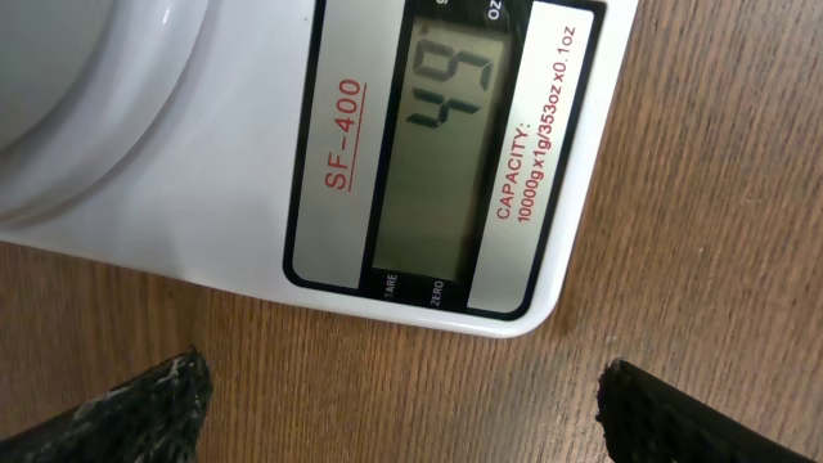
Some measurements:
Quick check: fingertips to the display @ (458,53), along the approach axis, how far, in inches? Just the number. 0.8
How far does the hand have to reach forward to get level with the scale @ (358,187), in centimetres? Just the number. 1.3
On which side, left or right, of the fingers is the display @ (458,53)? right
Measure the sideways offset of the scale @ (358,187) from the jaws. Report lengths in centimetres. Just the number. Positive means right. -1.1
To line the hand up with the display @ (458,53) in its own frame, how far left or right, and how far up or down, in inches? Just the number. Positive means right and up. (0.4, 2.7)
